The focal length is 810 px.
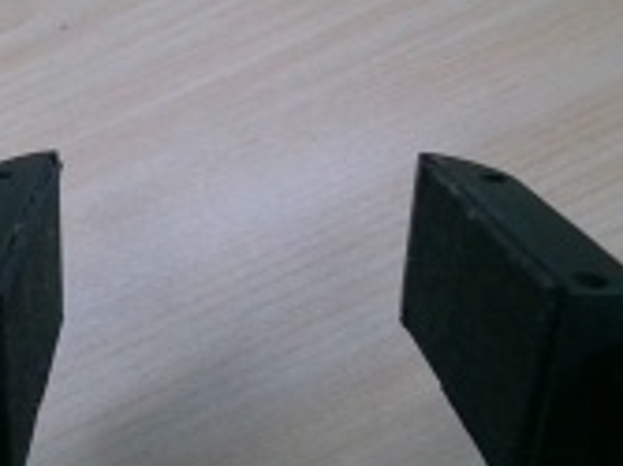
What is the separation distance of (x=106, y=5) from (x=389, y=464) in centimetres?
10.6

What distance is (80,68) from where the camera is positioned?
0.513ft

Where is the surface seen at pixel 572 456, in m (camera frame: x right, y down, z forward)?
(0.025, 0.022, 0.085)

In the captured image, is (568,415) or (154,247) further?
(154,247)

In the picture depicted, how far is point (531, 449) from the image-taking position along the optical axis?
85 mm

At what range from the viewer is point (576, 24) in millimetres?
178

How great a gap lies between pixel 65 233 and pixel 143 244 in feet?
0.046

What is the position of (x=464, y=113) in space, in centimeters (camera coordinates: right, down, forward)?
(2.9, -2.3, 16.3)

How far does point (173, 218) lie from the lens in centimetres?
14.3

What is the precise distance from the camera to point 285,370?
0.436ft

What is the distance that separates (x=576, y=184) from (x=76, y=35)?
0.331ft

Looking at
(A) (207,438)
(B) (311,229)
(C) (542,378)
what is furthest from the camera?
(B) (311,229)

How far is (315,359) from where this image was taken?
13.4 cm

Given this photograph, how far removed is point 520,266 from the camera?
85mm

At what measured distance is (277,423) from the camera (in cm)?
12.8

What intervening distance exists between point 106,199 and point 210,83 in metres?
0.033

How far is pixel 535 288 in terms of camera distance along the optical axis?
0.082 metres

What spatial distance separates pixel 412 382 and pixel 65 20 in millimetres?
99

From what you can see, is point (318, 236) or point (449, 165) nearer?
point (449, 165)

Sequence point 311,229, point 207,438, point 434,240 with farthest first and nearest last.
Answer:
point 311,229, point 207,438, point 434,240

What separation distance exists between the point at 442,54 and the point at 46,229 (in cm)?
10.0

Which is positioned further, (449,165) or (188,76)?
(188,76)

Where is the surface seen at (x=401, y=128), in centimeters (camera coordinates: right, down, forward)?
(1.6, -2.0, 15.9)
